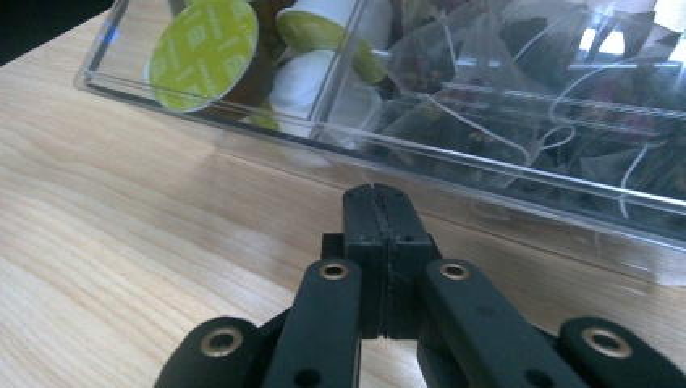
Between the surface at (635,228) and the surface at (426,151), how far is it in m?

approximately 0.060 metres

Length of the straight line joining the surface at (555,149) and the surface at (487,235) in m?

approximately 0.063 metres

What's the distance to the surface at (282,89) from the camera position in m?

approximately 0.152 metres

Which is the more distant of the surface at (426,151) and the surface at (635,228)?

the surface at (426,151)

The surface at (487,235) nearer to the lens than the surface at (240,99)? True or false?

false

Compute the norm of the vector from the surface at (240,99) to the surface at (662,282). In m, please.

approximately 0.186 metres

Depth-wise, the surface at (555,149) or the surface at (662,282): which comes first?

the surface at (555,149)

